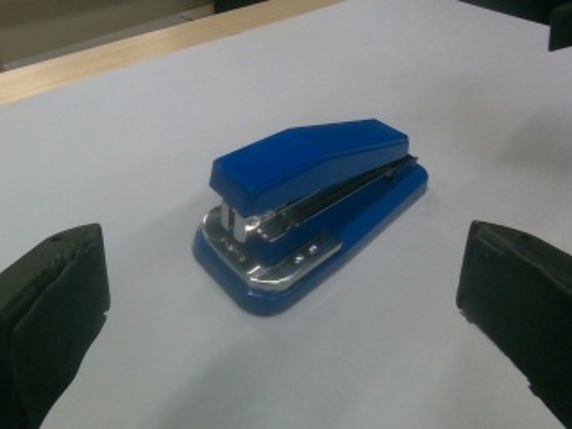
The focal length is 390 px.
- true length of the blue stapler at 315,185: 113 millimetres
